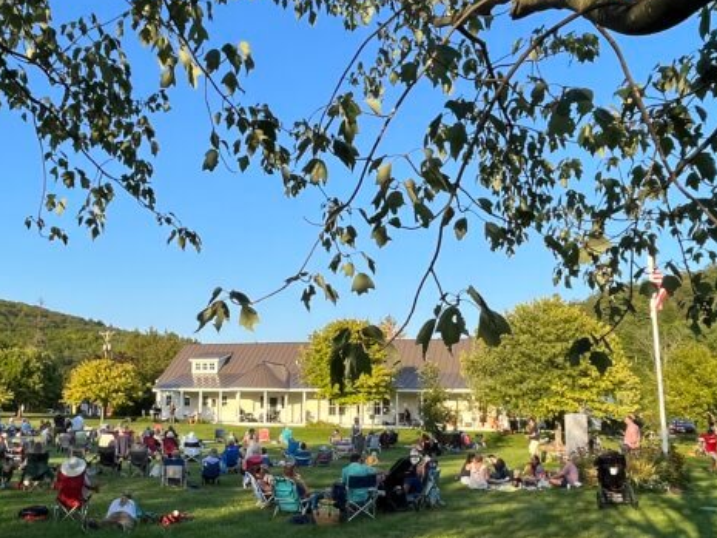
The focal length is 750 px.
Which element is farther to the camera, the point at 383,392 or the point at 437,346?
the point at 437,346

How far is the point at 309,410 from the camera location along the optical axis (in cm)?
6070

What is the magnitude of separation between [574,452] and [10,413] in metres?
55.3

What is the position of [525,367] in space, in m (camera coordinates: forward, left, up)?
(38.23, -8.20, -4.95)

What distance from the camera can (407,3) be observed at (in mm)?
4101

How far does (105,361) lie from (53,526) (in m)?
52.8

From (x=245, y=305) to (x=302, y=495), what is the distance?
12553 millimetres

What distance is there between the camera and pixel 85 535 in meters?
11.0

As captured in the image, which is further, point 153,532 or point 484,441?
point 484,441

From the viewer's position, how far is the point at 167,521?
12.5 metres

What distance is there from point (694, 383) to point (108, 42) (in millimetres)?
44203

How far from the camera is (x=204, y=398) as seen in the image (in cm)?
6403

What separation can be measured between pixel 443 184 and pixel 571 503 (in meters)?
15.5

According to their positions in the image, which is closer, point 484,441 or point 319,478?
point 319,478

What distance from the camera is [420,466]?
53.0 ft

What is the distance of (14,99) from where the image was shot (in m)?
4.98

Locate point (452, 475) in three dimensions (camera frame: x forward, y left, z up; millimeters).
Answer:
(22225, -2721, -6076)

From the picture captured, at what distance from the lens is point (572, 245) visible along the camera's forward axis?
3466 mm

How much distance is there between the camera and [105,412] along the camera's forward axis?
198 ft

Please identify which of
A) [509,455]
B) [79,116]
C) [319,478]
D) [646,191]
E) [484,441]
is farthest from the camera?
[484,441]

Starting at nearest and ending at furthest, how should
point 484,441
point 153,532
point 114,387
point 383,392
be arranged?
point 153,532
point 484,441
point 383,392
point 114,387

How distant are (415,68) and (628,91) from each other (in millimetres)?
1987

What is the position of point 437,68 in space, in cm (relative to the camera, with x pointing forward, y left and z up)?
(251, -25, 65)
